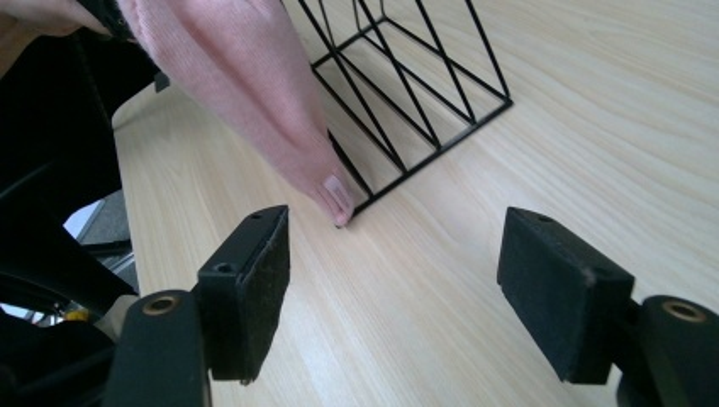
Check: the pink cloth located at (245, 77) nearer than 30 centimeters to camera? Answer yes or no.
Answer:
Yes
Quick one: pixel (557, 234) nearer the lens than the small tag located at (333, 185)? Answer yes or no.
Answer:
Yes
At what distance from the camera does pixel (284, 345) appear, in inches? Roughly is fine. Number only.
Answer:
10
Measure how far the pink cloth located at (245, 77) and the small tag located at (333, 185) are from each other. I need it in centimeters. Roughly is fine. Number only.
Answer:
9
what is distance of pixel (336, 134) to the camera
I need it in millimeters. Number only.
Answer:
326
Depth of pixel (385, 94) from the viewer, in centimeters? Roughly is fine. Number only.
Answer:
33
